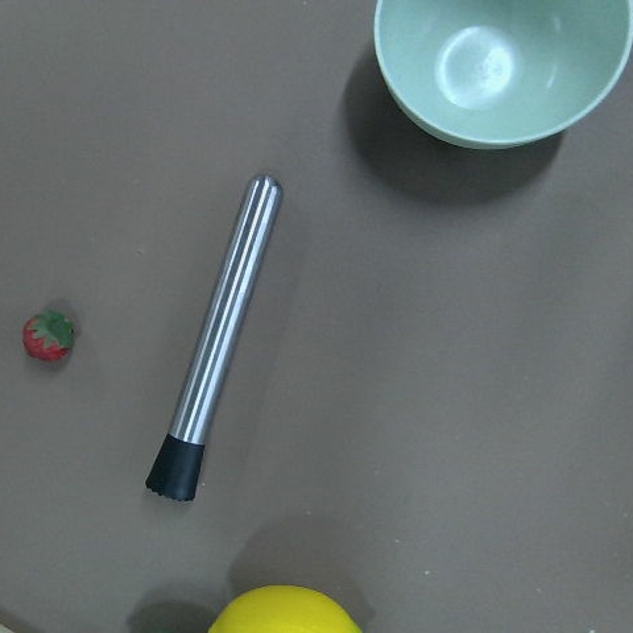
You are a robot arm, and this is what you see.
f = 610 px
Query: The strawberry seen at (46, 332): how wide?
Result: Roughly 30 mm
